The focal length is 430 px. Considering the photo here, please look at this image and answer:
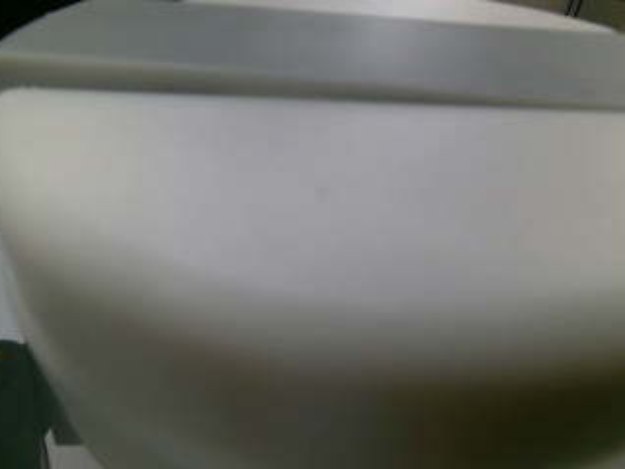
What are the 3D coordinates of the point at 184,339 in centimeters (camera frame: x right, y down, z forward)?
(-1.4, 1.1, 4.5)

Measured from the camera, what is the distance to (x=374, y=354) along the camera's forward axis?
46mm

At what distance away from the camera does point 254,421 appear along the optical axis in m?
0.046

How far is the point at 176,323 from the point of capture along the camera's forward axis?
0.149ft

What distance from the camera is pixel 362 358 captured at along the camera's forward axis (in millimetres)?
46

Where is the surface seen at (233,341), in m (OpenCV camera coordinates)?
(-0.009, 0.011, 0.045)

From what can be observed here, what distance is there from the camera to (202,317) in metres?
0.045

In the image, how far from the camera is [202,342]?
0.045 metres

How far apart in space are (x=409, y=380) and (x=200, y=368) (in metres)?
0.023

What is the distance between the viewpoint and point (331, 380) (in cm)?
4.5

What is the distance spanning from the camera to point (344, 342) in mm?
46

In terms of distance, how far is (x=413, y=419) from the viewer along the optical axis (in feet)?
0.157

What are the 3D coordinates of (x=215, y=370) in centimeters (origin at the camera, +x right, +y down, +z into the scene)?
(-1.1, 1.5, 4.5)
